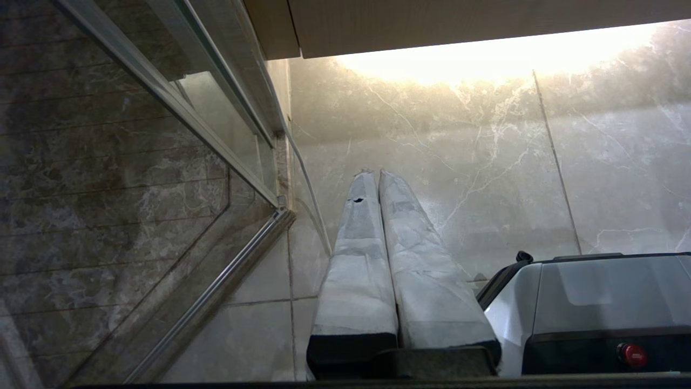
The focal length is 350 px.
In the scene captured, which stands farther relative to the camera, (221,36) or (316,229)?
(316,229)

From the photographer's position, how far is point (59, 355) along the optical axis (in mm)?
528

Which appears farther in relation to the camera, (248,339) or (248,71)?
(248,339)

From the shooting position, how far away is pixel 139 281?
0.553 m

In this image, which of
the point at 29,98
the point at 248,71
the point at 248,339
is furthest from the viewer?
the point at 29,98

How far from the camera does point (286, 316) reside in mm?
556

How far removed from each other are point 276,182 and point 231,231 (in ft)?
0.360

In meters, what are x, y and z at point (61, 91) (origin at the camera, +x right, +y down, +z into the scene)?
(-0.509, -0.194, 0.648)

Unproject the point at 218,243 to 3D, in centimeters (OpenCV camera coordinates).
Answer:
(-19.6, 7.7, 57.1)

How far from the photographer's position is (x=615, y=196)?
0.597 metres

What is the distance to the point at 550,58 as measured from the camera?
26.37 inches

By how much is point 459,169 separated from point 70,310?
67.5 centimetres

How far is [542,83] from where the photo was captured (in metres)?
0.657

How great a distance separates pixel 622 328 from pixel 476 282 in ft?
0.713

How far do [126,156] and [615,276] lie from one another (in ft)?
2.423

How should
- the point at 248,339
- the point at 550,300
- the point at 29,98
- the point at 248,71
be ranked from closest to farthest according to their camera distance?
1. the point at 550,300
2. the point at 248,71
3. the point at 248,339
4. the point at 29,98

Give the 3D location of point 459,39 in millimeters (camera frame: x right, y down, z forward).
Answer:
(178, -230, 506)

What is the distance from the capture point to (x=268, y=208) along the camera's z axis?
0.582 m

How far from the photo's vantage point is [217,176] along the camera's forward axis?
613 mm

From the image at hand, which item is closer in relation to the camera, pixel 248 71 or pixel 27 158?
pixel 248 71

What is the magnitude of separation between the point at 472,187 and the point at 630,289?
0.280 meters

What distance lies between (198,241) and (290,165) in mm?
198

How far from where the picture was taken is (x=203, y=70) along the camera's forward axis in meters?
0.356
